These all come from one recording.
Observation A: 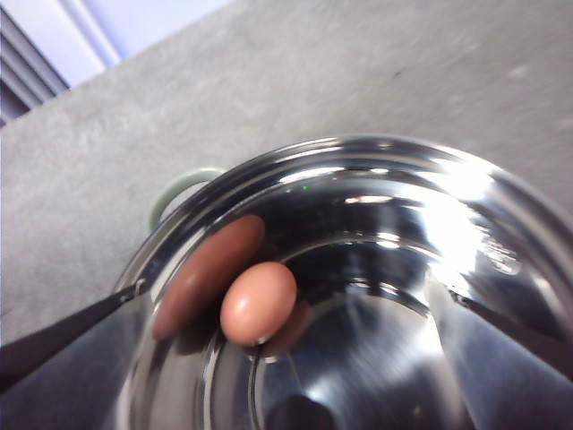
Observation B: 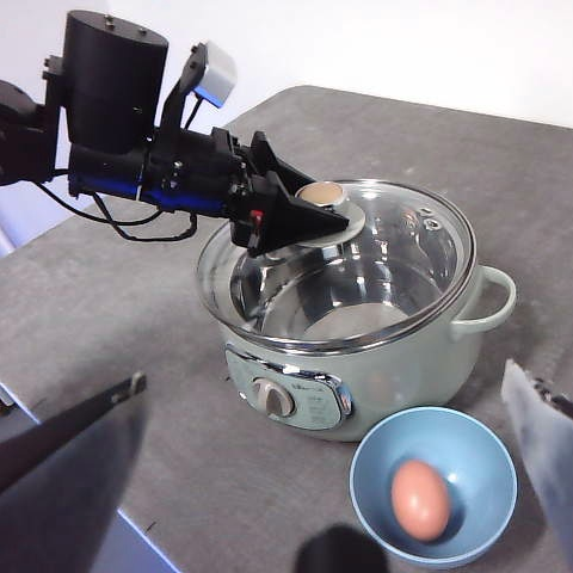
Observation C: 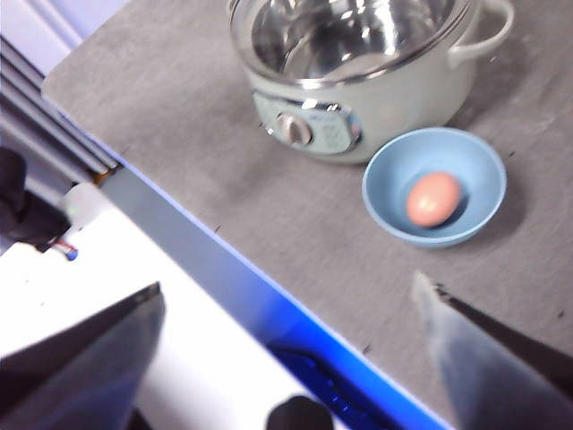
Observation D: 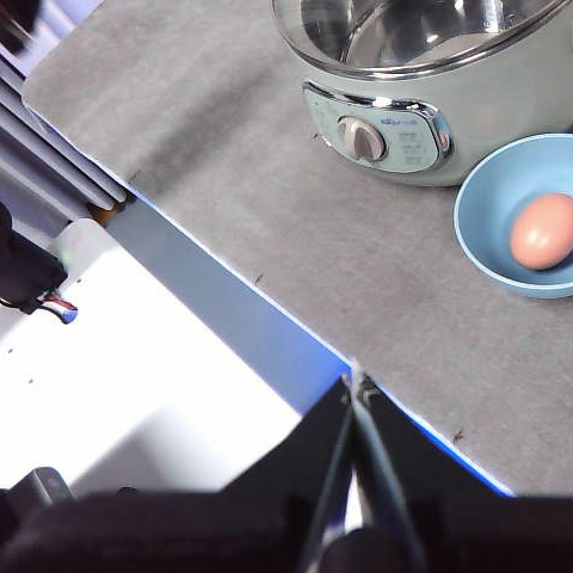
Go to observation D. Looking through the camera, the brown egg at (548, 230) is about 364 mm away.
